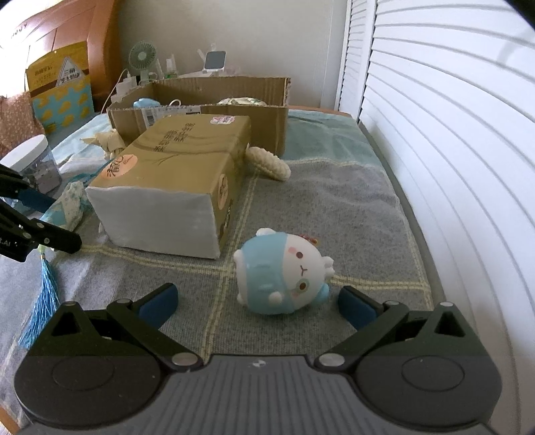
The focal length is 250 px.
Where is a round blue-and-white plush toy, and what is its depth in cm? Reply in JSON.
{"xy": [283, 274], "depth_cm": 12.1}
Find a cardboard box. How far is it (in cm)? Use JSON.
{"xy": [168, 195], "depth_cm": 14.0}
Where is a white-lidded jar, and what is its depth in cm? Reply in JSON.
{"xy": [47, 177], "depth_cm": 23.7}
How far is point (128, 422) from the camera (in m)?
0.03
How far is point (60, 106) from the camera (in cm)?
60.1
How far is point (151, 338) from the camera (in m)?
0.06
